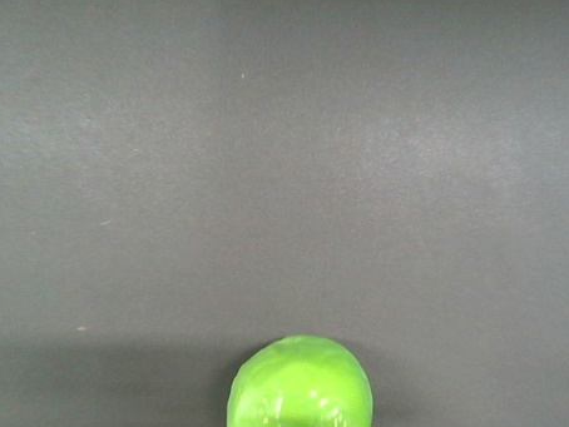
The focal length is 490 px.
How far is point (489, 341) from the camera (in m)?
0.282
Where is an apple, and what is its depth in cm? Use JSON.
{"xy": [298, 416], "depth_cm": 21.1}
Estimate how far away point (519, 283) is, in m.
0.280
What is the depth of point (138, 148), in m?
0.274
